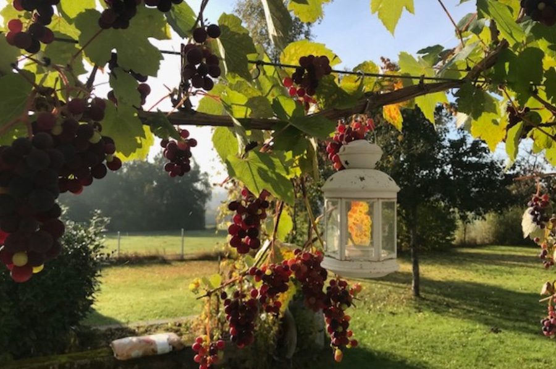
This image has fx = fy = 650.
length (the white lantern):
9 in.
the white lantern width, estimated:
5 in.
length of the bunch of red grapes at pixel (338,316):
5 in.
